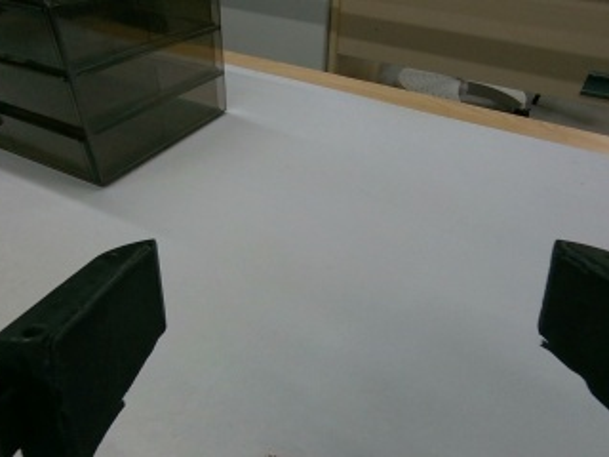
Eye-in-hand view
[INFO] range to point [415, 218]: 9.7 inches
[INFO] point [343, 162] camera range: 11.5 inches
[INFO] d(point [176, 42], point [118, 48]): 1.8 inches
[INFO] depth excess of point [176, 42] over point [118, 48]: 1.4 inches
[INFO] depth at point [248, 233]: 9.1 inches
